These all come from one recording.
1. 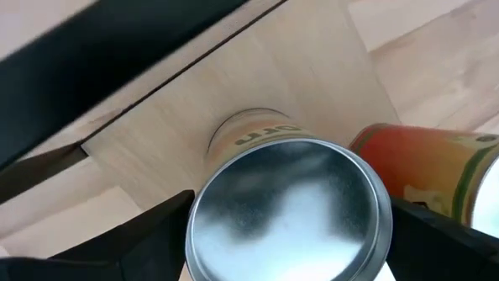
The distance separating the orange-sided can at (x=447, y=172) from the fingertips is 9.7 cm.
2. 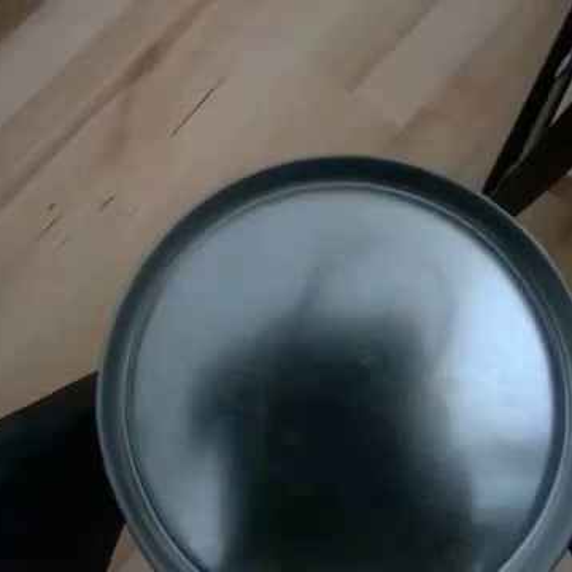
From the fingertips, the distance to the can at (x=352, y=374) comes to 3.6 cm.
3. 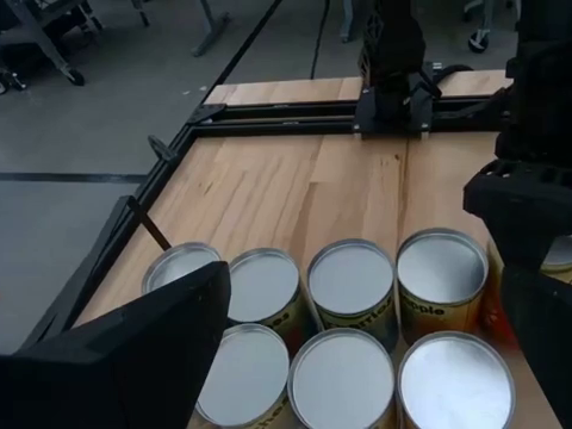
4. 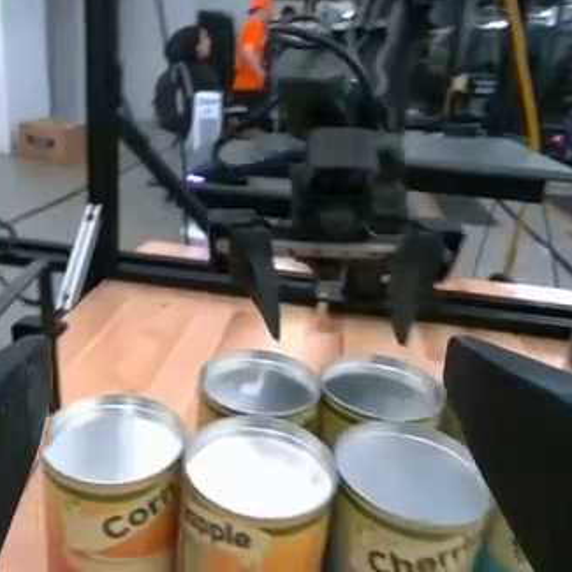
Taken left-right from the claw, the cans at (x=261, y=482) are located 1.4 cm to the right.
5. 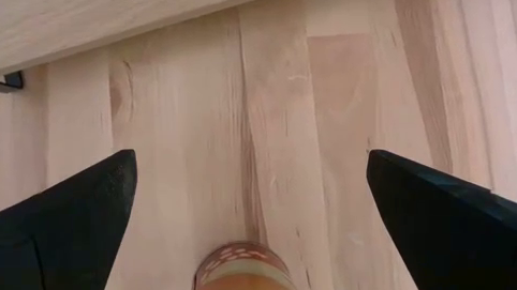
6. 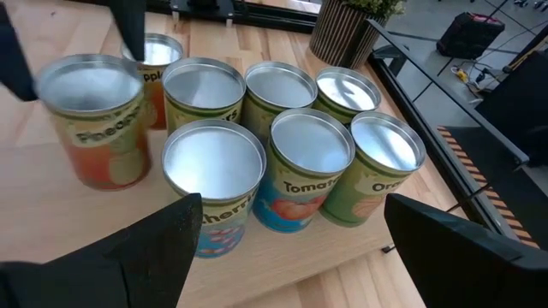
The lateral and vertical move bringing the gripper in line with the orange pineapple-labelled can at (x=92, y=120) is 13.8 cm to the left and 1.1 cm up.
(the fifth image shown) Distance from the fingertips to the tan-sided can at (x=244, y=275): 10.9 cm.
